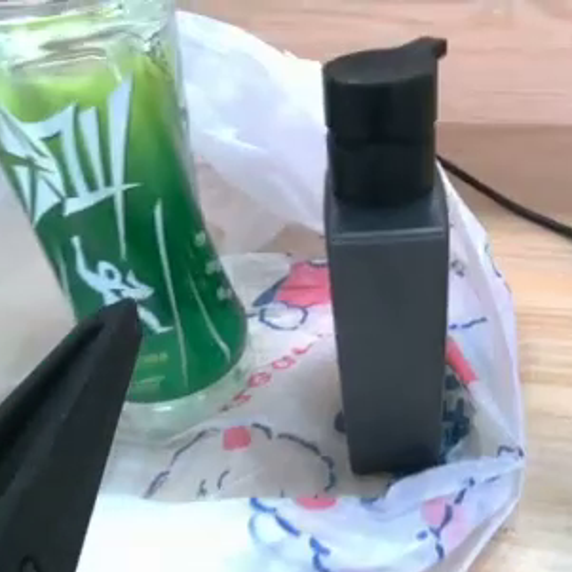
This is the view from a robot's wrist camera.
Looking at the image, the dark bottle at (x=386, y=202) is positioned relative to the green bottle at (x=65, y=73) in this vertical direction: down.
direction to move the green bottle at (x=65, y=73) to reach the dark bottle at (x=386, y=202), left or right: right
